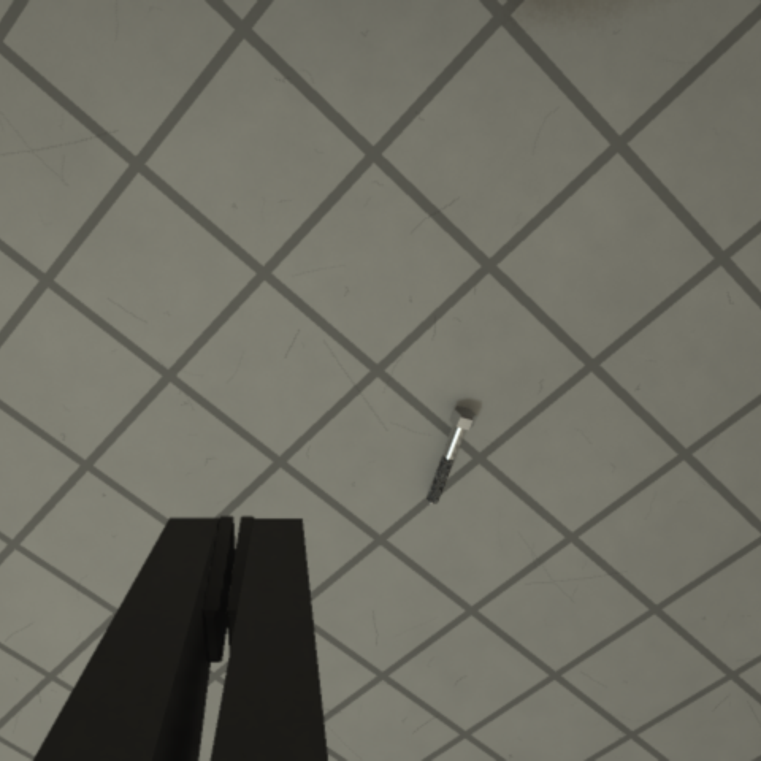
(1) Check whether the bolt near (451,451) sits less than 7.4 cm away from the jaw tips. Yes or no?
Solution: No.
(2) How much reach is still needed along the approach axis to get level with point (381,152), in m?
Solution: 0.119 m.
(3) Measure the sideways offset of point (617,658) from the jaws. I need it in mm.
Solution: Right: 108 mm.
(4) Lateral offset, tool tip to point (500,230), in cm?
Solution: Right: 5.5 cm.
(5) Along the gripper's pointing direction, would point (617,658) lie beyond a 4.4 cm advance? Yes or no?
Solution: Yes.
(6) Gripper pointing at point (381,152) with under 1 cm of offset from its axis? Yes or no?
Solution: No.
